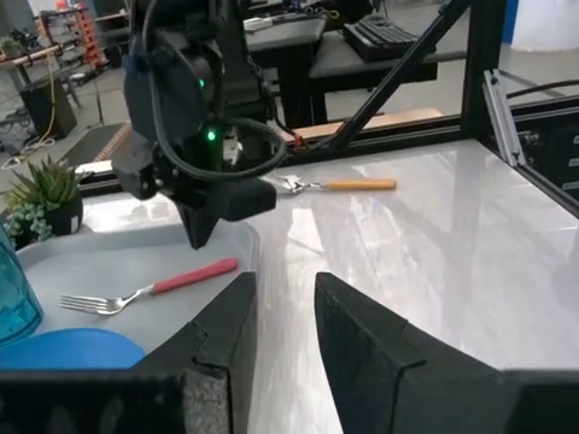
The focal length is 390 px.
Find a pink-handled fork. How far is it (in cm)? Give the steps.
Pixel: (152, 287)
Opposite edges: (70, 309), (222, 274)
Span in pixels = √((222 - 70)² + (309 - 274)²) = 156 px
Physical span ≈ 17.6 cm
Distance = focal length · physical span / span in pixels = 390 · 17.6 / 156 = 44.0 cm
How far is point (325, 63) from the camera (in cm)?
99.4
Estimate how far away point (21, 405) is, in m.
0.036
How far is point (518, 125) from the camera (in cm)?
62.1
